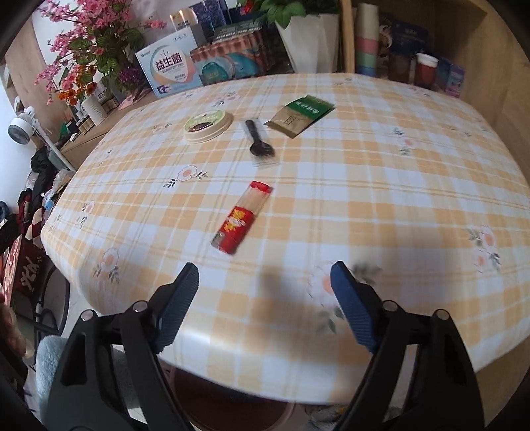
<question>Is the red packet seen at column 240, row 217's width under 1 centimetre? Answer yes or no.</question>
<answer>No</answer>
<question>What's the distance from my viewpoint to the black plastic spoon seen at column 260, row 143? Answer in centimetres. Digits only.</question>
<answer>27.1</answer>
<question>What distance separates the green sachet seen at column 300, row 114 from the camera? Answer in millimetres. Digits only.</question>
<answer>283</answer>
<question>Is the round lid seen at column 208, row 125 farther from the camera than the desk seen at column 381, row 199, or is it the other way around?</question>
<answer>round lid</answer>
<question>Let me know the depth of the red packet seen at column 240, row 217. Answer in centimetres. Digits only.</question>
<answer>19.8</answer>
